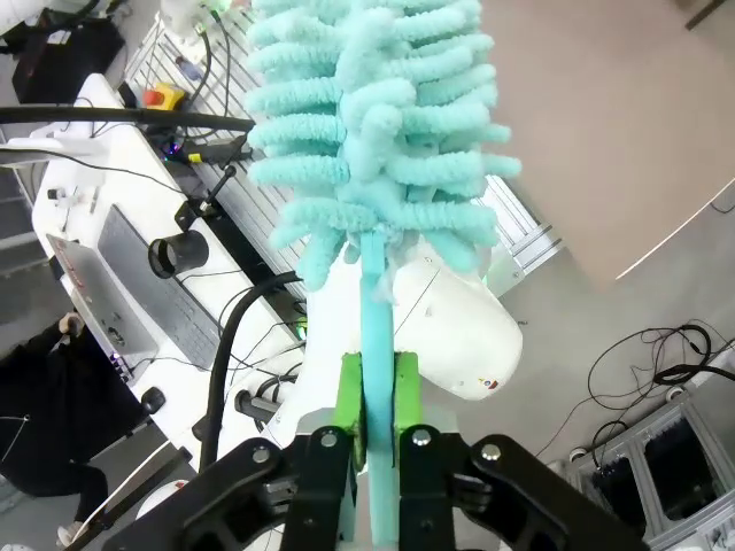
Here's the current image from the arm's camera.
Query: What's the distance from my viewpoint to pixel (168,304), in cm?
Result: 89.0 cm
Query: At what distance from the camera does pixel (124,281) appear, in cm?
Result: 92.6 cm
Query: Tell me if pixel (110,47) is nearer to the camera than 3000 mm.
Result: yep
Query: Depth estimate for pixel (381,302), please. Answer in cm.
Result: 11.5 cm
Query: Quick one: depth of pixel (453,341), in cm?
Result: 40.9 cm
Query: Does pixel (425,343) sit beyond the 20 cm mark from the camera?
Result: yep
